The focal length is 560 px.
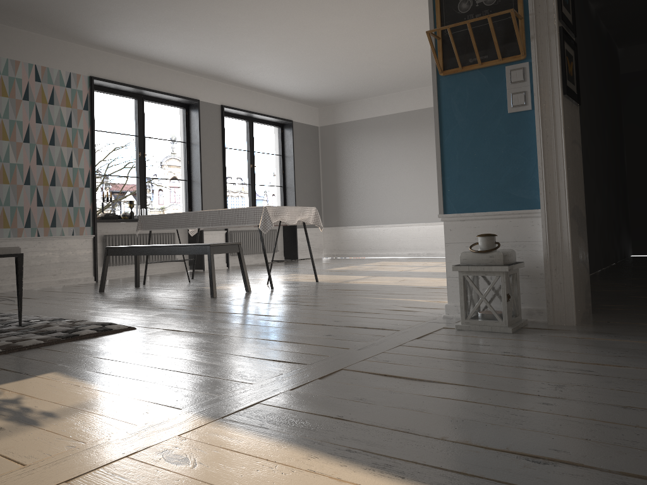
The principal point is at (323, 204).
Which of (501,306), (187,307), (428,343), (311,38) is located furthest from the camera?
(311,38)

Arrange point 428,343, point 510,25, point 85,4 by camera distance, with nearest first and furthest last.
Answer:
point 428,343 < point 510,25 < point 85,4

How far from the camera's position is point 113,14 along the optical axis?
20.1 feet

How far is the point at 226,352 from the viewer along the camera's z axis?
8.26 feet

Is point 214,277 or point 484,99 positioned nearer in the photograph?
point 484,99

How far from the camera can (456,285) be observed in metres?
3.20

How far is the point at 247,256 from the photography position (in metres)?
9.71

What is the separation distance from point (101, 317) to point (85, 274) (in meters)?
3.47

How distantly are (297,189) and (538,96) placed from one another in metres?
7.79

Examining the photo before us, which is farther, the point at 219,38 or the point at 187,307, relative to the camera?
the point at 219,38

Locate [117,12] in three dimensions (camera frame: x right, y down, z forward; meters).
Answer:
(-2.25, -2.09, 6.10)

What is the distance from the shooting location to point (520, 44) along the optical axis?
2.95 meters

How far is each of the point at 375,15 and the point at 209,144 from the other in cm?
354

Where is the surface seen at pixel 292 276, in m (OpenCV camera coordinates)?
(-0.37, 0.86, 6.63)

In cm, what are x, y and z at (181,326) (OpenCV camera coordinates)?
(-83, 72, 326)

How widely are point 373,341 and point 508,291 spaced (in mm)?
720

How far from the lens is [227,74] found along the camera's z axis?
28.3ft

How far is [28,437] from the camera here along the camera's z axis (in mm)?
1518

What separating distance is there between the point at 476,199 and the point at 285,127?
25.3 feet

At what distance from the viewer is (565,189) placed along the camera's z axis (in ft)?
9.34

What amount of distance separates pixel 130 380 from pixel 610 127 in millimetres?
6728

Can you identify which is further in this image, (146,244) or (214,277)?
(146,244)

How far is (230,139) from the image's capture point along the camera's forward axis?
174 ft
